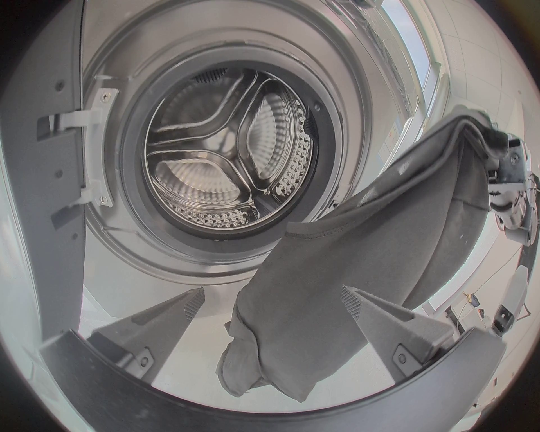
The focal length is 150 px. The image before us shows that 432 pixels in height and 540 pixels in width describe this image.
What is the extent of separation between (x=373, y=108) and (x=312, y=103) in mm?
113

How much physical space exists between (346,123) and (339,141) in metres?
0.034

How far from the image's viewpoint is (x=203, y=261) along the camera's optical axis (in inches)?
9.30

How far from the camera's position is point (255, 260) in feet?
0.962

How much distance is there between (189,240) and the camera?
9.00 inches

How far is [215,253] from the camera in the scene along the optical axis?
244 mm

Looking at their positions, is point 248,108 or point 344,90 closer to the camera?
point 344,90

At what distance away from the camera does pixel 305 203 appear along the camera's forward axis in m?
0.310

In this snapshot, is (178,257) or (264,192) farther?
(264,192)

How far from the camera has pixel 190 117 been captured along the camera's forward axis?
12.42 inches

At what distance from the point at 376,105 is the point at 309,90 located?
0.451 ft

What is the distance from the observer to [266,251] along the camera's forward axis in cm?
29.4

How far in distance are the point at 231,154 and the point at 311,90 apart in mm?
332

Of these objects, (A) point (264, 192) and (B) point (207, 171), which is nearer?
(B) point (207, 171)

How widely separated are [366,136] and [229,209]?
1.518 ft

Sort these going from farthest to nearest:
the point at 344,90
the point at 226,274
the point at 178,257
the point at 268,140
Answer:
the point at 268,140
the point at 226,274
the point at 178,257
the point at 344,90

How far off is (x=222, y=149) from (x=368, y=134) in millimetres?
377

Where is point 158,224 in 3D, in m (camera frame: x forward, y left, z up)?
(0.169, 0.152, -0.012)

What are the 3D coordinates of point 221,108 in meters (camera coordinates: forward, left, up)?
(0.334, 0.133, 0.295)

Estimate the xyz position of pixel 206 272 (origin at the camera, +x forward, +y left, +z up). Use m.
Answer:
(0.257, 0.123, -0.109)

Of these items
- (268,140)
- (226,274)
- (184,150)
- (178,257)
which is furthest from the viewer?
(268,140)

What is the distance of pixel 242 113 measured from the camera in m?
0.369

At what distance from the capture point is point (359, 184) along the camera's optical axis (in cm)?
28.5
